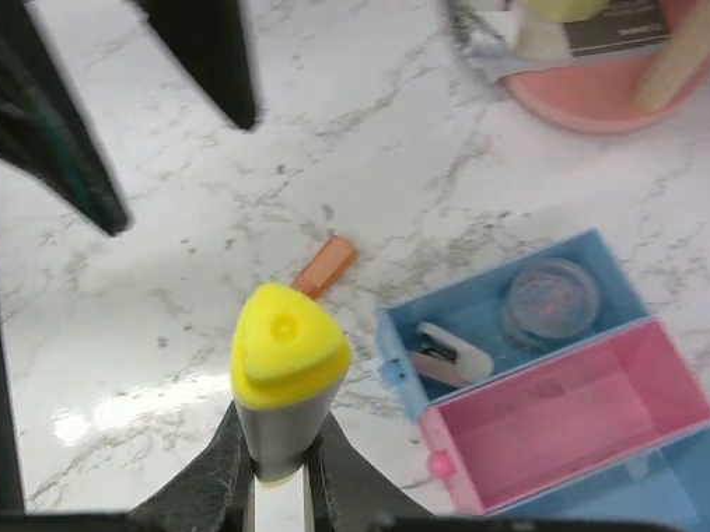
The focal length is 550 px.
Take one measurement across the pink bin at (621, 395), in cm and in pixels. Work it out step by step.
True size: about 18.0 cm
Opposite edges: (430, 471), (688, 368)
Size in pixels = sqrt((688 - 430)^2 + (471 - 368)^2) = 278 px
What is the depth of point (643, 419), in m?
0.411
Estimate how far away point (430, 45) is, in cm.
52.1
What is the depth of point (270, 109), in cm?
51.9
